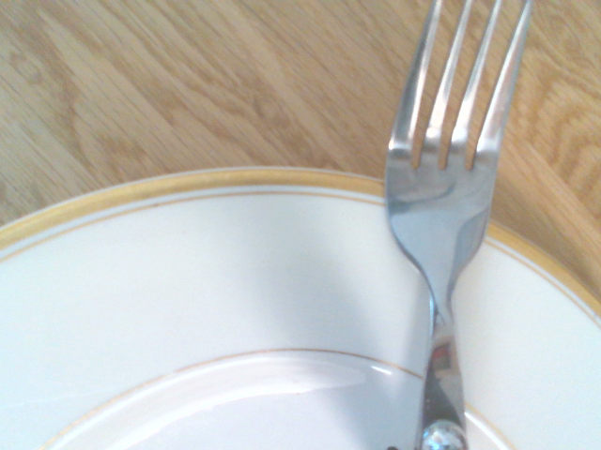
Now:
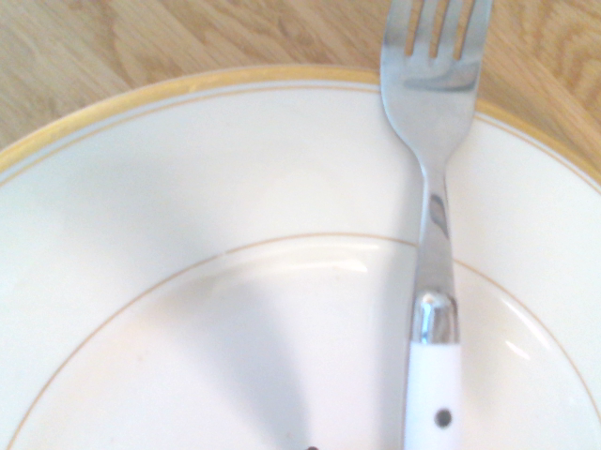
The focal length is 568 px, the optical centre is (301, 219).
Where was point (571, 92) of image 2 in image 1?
[565, 181]
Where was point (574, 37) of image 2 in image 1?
[572, 119]
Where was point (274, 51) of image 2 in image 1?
[248, 132]
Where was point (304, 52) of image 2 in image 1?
[280, 134]
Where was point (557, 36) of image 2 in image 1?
[554, 119]
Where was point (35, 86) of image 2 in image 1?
out of view
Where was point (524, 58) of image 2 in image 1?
[517, 143]
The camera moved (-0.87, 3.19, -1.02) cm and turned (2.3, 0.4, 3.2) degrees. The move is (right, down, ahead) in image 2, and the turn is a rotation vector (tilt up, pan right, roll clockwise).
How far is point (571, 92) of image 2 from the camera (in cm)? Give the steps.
Match in image 1: (565, 181)
Lens distortion: small
With the camera's turn undone = (565, 181) rotated by (-2.3, -0.4, -3.2) degrees = (558, 189)
Disparity in y = 189 - 92 = 97 px
Pixels from centre = 189 - 219 = -30 px
Depth = (focal length · move down - pixels from centre · move ahead) / disparity = (568 · 3.19 - (-30) · (-1.02)) / 97 = (1811.92 - 30.6) / 97 = 1781.32 / 97 = 18.4 cm
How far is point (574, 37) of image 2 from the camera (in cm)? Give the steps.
Match in image 1: (572, 119)
Lens distortion: small
With the camera's turn undone = (572, 119) rotated by (-2.3, -0.4, -3.2) degrees = (560, 128)
Disparity in y = 128 - 37 = 91 px
Pixels from centre = 128 - 219 = -91 px
Depth = (focal length · move down - pixels from centre · move ahead) / disparity = (568 · 3.19 - (-91) · (-1.02)) / 91 = (1811.92 - 92.82) / 91 = 1719.1 / 91 = 18.9 cm
